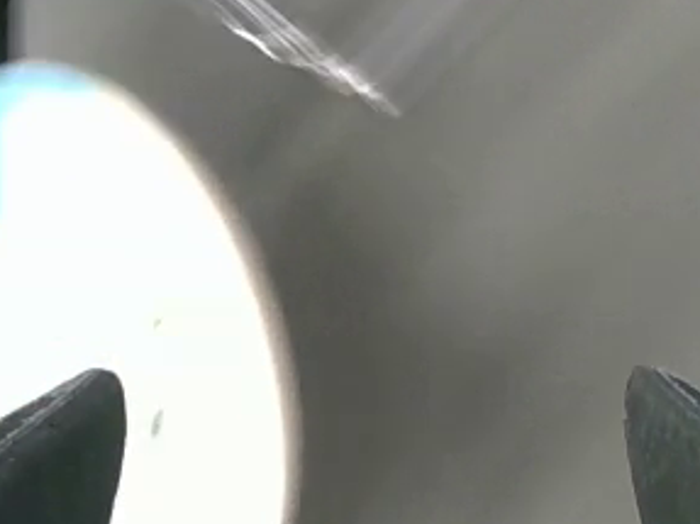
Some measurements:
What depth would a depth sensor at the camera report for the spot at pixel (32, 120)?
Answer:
Approximately 305 millimetres.
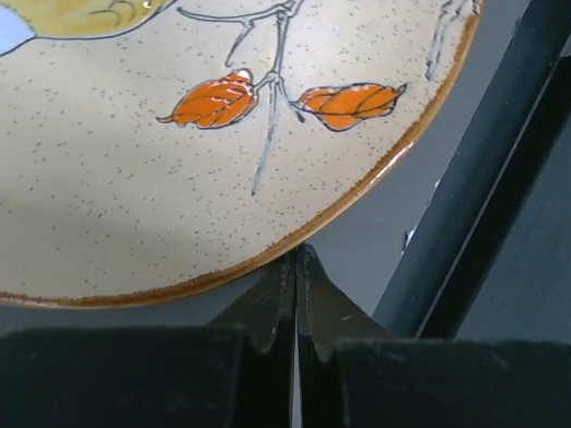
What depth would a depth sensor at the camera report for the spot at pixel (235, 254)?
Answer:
Approximately 127 millimetres.
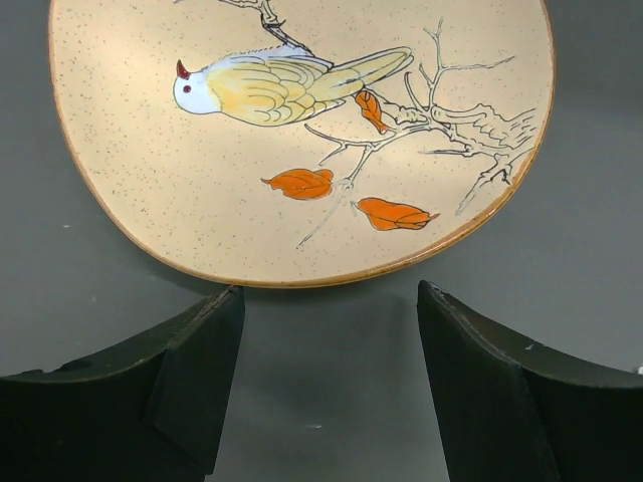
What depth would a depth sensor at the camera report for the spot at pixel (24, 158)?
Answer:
Approximately 175 millimetres.
